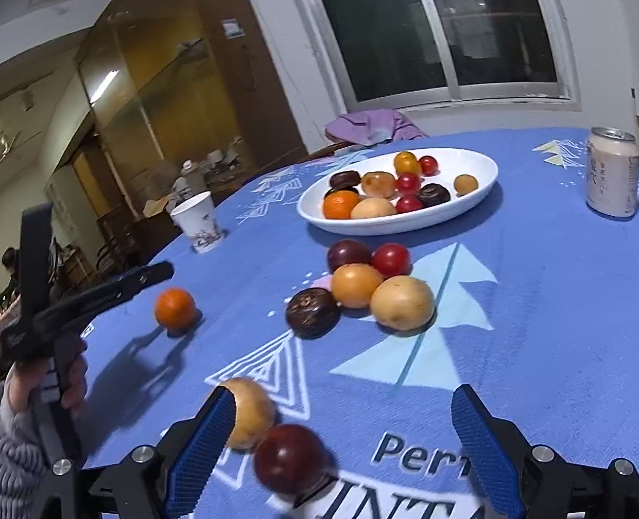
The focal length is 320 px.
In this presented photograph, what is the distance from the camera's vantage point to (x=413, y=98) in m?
1.394

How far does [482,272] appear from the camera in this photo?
0.235 metres

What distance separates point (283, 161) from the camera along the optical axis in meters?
1.486

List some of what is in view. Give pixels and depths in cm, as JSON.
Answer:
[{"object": "tan fruit", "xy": [251, 412], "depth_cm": 16.3}, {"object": "dark plum", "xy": [289, 459], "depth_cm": 12.4}]

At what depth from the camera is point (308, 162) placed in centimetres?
78.5

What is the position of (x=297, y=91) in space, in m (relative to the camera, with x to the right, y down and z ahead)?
(-0.126, -0.881, 1.488)

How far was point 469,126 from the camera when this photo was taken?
124.3 cm

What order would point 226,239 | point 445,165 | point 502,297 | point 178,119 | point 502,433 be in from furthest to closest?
point 178,119, point 226,239, point 445,165, point 502,297, point 502,433

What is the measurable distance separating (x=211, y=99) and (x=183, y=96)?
23.9 cm

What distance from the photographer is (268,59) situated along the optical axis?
1.372 metres

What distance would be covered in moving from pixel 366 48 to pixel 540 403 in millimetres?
1703

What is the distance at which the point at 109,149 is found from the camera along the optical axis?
1.771 m

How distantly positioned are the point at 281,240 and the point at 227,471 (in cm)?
30.6

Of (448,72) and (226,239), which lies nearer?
(226,239)

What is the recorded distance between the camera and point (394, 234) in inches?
12.96

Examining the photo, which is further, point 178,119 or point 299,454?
point 178,119

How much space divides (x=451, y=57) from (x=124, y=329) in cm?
158.0

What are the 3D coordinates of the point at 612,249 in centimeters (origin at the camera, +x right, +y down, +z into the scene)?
(25.9, -2.1, 19.3)
